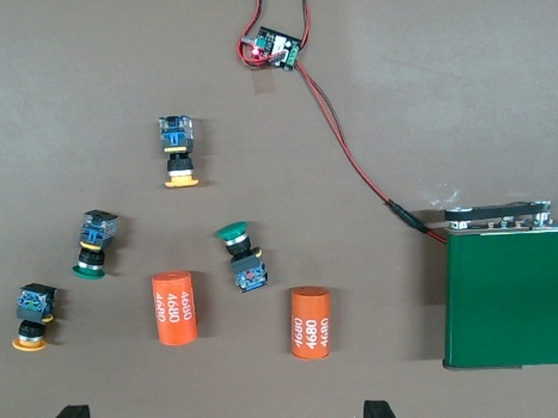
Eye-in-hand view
Fingertips to the small circuit board @ (270, 42): how far? Roughly 44.7 cm
Left or right: where is the orange cylinder @ (172, 287) relative to the jaws? Left
If the end effector travels 75 cm straight along where it's pointed, does it stop short of the orange cylinder @ (172, 287)? Answer yes or no. No
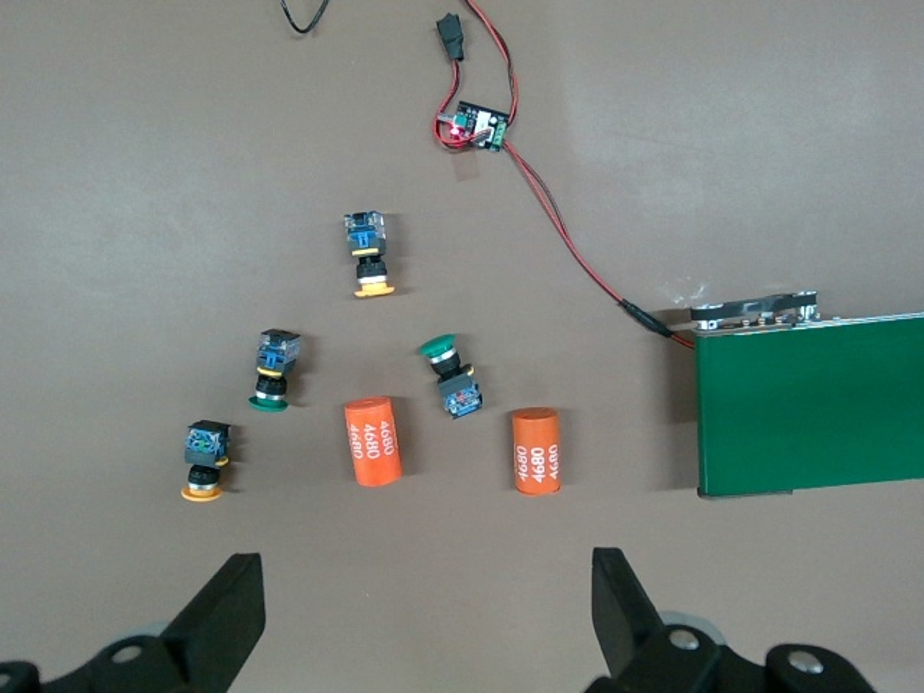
Fingertips to the orange cylinder @ (370, 419): how far? Roughly 38.6 cm
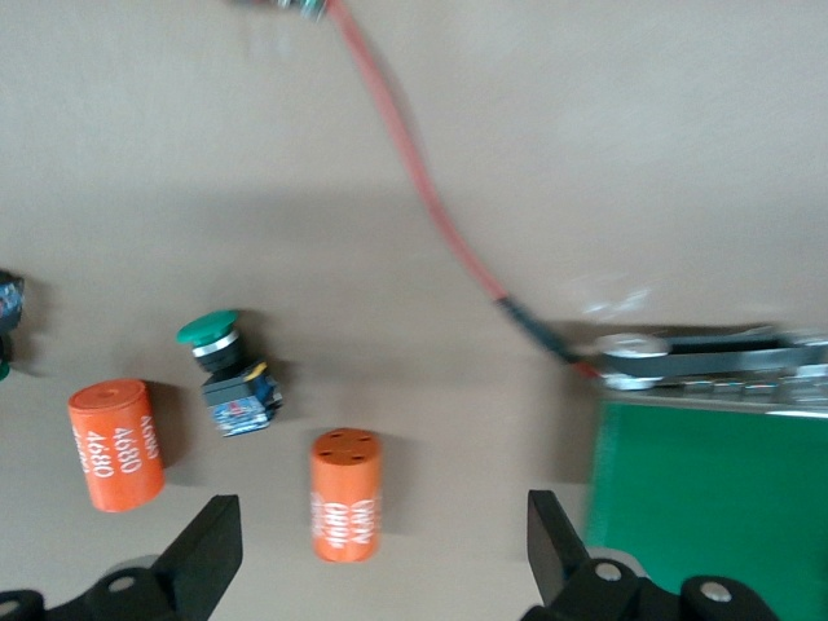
Fingertips to the green-capped button @ (208, 329): how far? Roughly 19.4 cm
